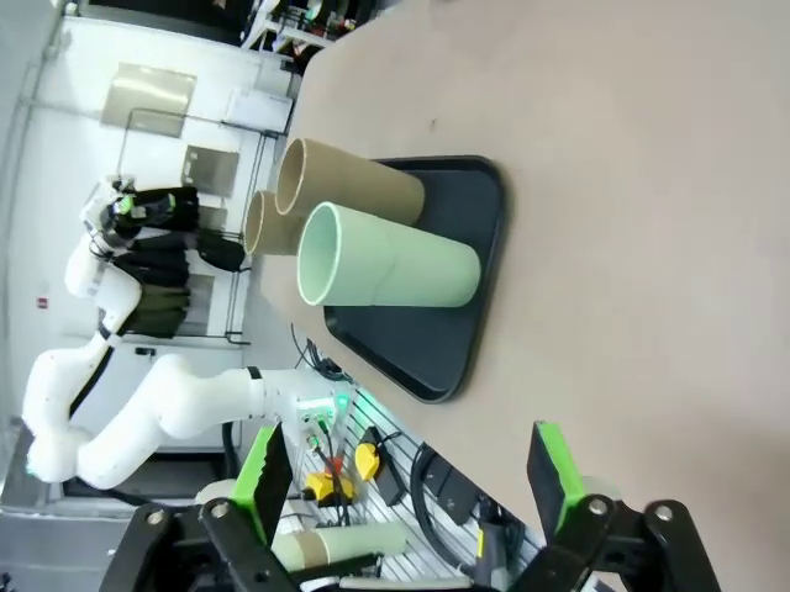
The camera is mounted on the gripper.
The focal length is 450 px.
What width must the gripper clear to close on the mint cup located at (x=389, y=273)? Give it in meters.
Roughly 0.074 meters.
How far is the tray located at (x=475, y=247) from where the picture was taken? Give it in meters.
Roughly 0.441 meters.
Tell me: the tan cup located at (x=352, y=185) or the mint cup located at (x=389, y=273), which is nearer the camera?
The mint cup.
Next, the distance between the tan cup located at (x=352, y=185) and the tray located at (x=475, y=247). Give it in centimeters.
Roughly 14.5 centimeters.
